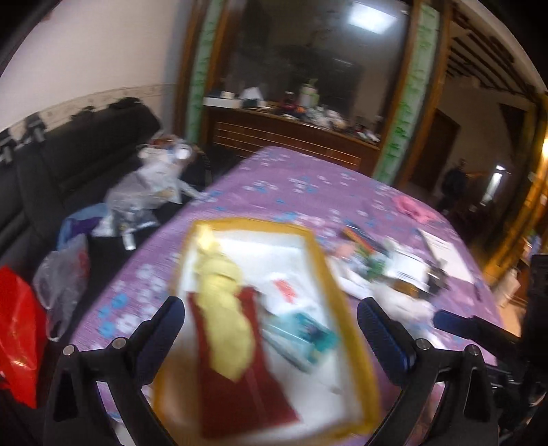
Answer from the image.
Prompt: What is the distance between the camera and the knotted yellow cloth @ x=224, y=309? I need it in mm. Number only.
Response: 185

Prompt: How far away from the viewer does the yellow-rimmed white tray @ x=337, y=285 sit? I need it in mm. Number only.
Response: 247

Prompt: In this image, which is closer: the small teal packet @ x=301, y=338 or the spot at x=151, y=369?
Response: spot at x=151, y=369

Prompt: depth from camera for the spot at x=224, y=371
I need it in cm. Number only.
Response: 15.1

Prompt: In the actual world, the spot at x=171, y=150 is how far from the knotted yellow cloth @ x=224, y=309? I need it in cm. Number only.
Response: 105.0

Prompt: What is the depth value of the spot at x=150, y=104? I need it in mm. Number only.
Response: 1187

